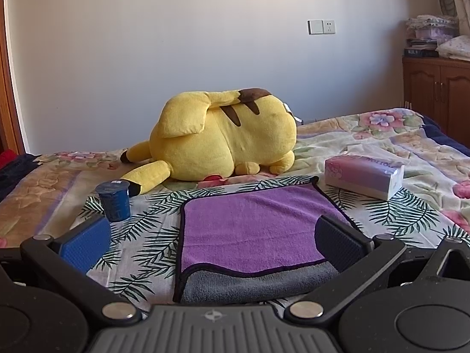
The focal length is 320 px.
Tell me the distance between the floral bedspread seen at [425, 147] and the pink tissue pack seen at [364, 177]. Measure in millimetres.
~435 millimetres
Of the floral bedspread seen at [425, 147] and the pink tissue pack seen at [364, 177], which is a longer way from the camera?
the floral bedspread
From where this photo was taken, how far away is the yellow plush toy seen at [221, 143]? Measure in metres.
~0.763 metres
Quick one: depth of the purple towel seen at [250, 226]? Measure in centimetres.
~50.3 centimetres
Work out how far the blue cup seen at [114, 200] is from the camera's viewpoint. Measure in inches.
~21.6 inches
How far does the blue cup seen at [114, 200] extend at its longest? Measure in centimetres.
~7.9 centimetres
